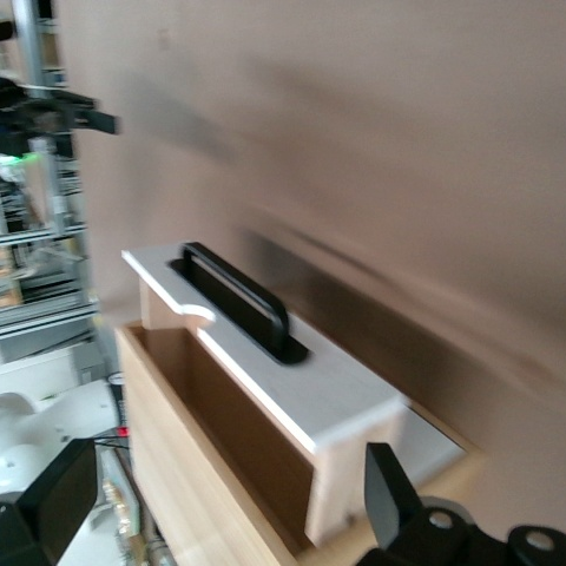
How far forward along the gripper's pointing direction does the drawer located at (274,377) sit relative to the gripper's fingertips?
13.1 cm
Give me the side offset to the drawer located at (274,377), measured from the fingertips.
1.8 cm right
